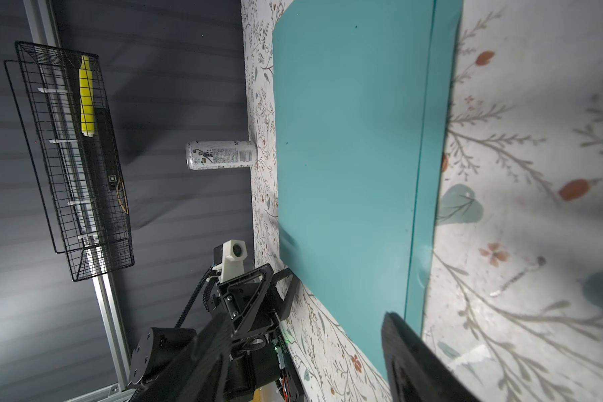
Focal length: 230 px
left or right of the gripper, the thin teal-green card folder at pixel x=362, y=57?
Right.

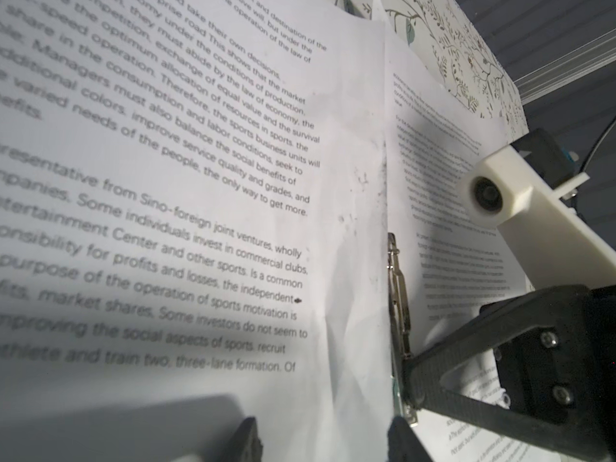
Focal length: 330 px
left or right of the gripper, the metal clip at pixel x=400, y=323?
Right.

